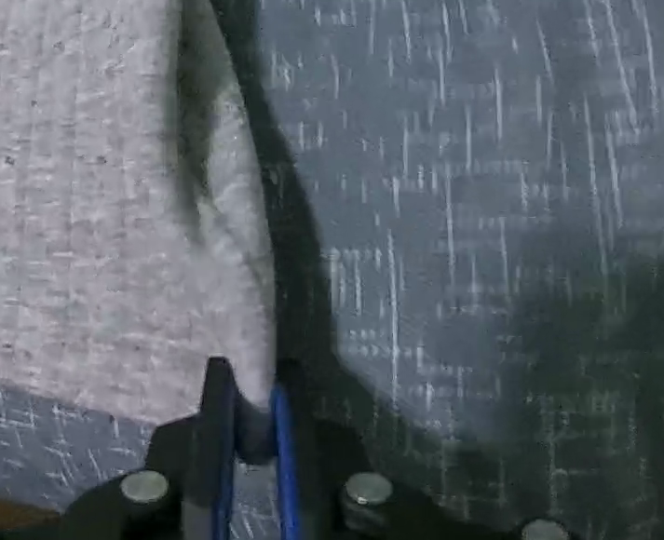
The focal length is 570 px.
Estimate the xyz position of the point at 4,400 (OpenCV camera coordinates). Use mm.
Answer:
(-104, 44, 160)

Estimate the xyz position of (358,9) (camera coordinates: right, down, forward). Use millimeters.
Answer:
(9, -69, 143)

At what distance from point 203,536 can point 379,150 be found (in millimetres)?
96

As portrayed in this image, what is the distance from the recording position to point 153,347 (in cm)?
13.3

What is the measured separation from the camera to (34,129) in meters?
0.151

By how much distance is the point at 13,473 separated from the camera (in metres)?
0.161

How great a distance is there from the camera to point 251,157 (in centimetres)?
13.5

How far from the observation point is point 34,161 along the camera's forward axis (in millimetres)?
149

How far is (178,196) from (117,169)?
0.022 metres

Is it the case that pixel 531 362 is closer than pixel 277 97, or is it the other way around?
pixel 531 362

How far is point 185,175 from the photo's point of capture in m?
0.131

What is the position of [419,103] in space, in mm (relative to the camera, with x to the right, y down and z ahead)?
(22, -40, 135)

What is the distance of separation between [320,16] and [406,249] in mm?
69

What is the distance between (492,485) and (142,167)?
11.2cm

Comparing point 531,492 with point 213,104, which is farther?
point 213,104

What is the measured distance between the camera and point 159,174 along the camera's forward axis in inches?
5.15

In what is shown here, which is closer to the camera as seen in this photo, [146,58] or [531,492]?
[531,492]

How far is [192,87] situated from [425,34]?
0.062 metres

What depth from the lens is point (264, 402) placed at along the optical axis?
0.378 ft

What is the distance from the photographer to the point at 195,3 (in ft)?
0.478

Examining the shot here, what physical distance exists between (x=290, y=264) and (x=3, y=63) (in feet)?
0.397
